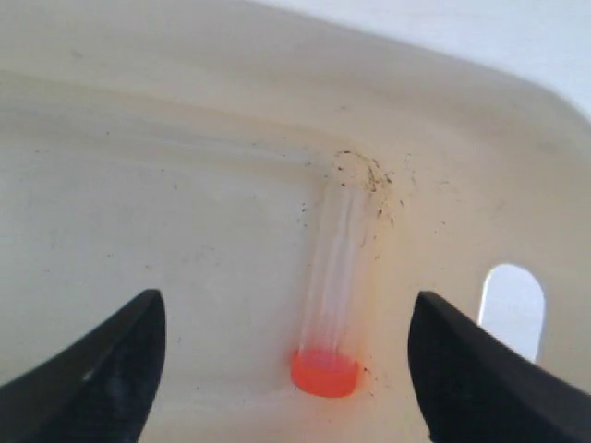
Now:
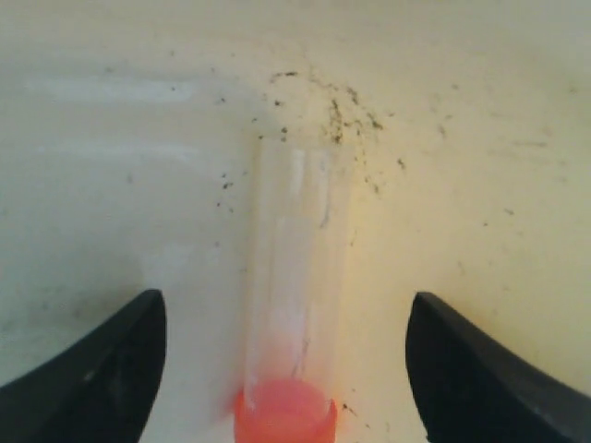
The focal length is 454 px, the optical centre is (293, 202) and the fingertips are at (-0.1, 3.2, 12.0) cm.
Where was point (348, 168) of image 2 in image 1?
[377, 208]
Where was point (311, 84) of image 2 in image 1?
[358, 158]
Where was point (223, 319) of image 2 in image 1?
[292, 291]
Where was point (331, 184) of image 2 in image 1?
[367, 218]
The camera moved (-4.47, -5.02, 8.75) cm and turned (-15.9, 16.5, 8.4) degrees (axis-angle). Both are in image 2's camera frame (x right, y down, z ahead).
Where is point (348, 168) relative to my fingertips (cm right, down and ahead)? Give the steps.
Match in image 1: (377, 208)
Lens distortion: small
Corrected for the turn = (377, 208) rotated by (15.9, -16.5, -8.4) degrees = (236, 76)
Shift in x = 236 - 348 = -112 px
Pixels from centre = 236 - 293 = -57 px
Depth = (focal length * move right - pixels from centre * move ahead) / shift = (454 * (-4.47) - (-57) * 8.75) / (-112) = (-2029.38 - (-498.75)) / (-112) = -1530.63 / (-112) = 13.7 cm
Right of the camera = (x - centre x) * depth / focal length = (348 - 293) * 13.7 / 454 = 1.7 cm
Down from the camera = (y - centre y) * depth / focal length = (168 - 202) * 13.7 / 454 = -1.0 cm
From the fingertips = (right, down, depth) - fingertips = (1.7, -1.0, 13.7) - (-0.1, 3.2, 12.0) = (1.8, -4.2, 1.7) cm
Between the fingers? no
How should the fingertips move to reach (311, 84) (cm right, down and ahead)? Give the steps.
Match in image 1: (358, 158)
Lens distortion: small
Corrected for the turn = (358, 158) rotated by (15.9, -16.5, -8.4) degrees = (208, 23)
Shift in x = 208 - 311 = -103 px
Pixels from centre = 208 - 293 = -85 px
Depth = (focal length * move right - pixels from centre * move ahead) / shift = (454 * (-4.47) - (-85) * 8.75) / (-103) = (-2029.38 - (-743.75)) / (-103) = -1285.63 / (-103) = 12.5 cm
Right of the camera = (x - centre x) * depth / focal length = (311 - 293) * 12.5 / 454 = 0.5 cm
Down from the camera = (y - centre y) * depth / focal length = (84 - 202) * 12.5 / 454 = -3.2 cm
From the fingertips = (right, down, depth) - fingertips = (0.5, -3.2, 12.5) - (-0.1, 3.2, 12.0) = (0.6, -6.4, 0.5) cm
Between the fingers? no
